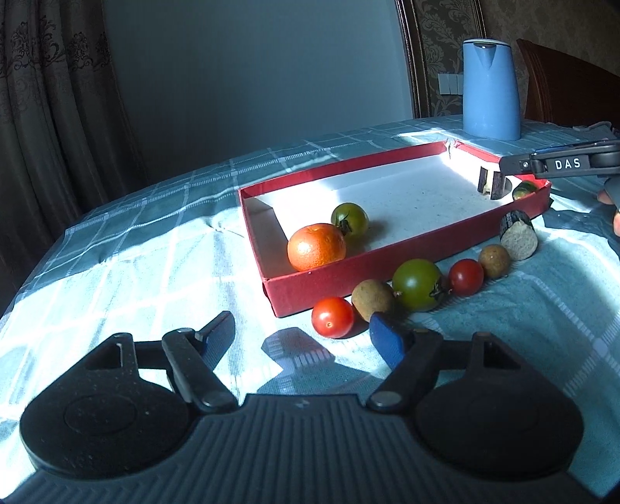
- the red box near (348, 271) distance from viewpoint: 0.187 metres.
- the red tomato near (333, 317) distance from viewpoint: 0.162 metres.
- the big green tomato near (418, 284) distance from viewpoint: 0.162 metres.
- the brown fruit near (373, 298) distance from viewpoint: 0.163 metres.
- the surface at (214, 478) distance from viewpoint: 0.036 metres.
- the surface at (156, 172) distance from viewpoint: 1.212 metres.
- the surface at (74, 230) depth (from camera): 0.458 metres.
